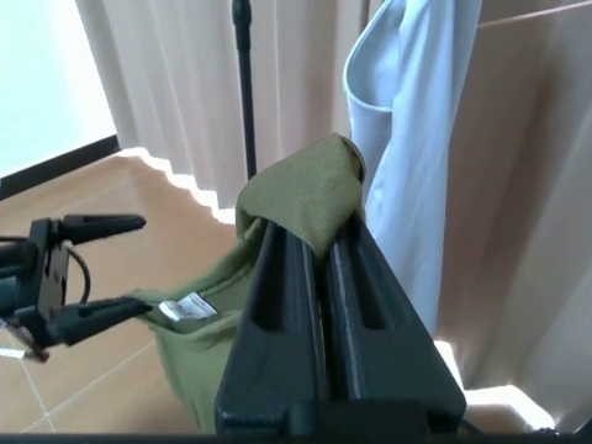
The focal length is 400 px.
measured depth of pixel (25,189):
1683 mm
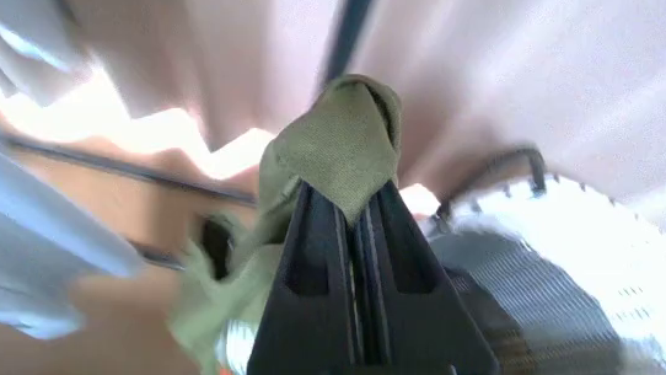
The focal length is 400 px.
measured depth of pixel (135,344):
680 mm
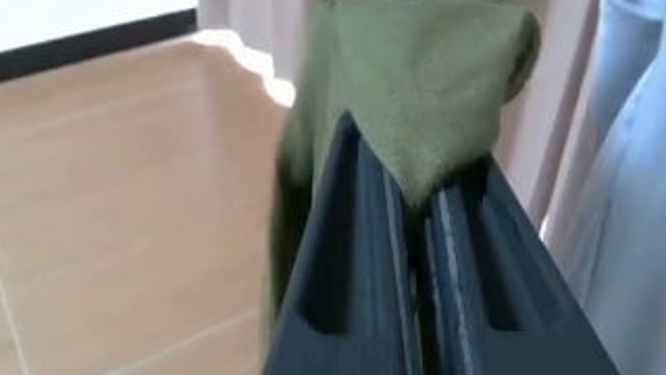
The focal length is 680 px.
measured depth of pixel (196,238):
1387 mm
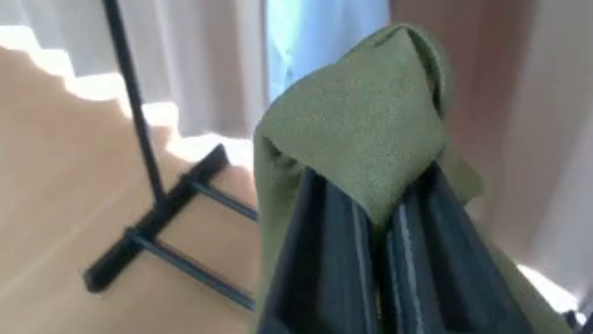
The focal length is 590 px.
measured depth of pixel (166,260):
1058 mm
